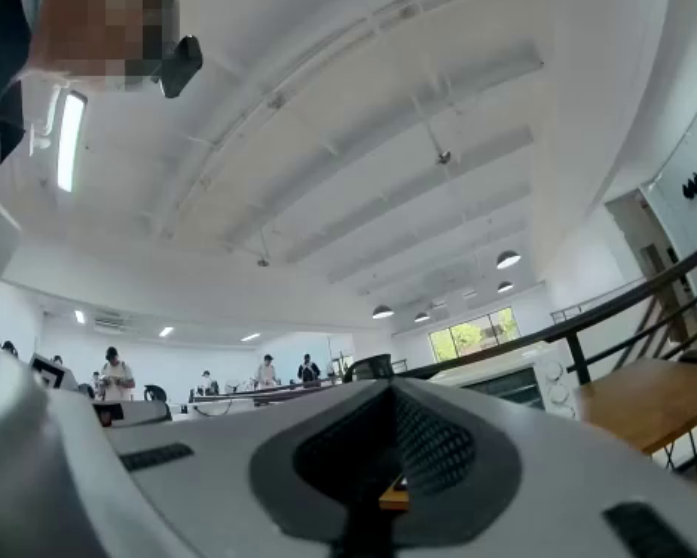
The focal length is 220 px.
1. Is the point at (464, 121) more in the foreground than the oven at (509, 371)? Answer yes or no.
no
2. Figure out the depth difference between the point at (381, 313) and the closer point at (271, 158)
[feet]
8.2ft
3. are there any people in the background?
Yes, several on the left side.
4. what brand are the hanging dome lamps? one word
Unknown
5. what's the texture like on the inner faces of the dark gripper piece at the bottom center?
It has a grid-like pattern of small raised bumps.
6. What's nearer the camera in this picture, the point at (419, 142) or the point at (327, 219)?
the point at (419, 142)
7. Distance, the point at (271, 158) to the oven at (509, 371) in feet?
10.3ft
